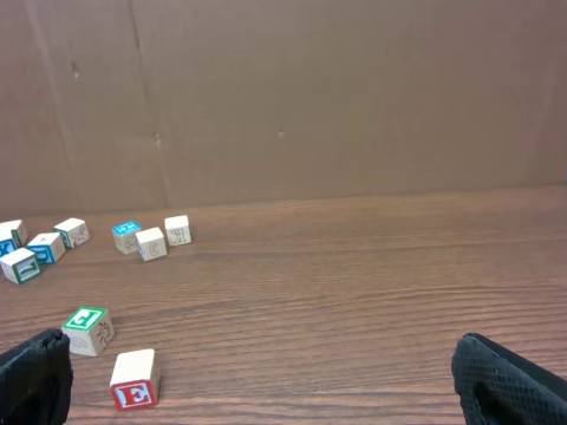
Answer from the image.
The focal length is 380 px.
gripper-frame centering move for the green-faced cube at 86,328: 16.4 cm to the left / 16.3 cm down.
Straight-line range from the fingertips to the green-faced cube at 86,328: 29.9 cm.
